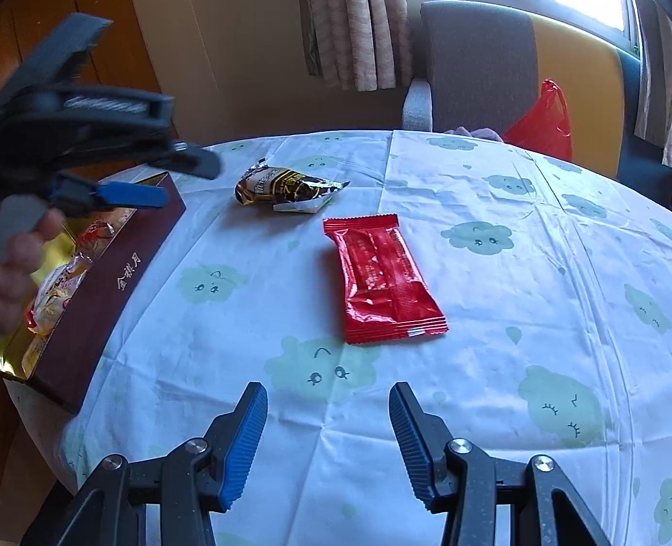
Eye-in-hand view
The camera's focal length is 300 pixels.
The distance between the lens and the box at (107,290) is 200mm.
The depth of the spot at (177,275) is 244mm.
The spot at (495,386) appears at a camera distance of 142mm.
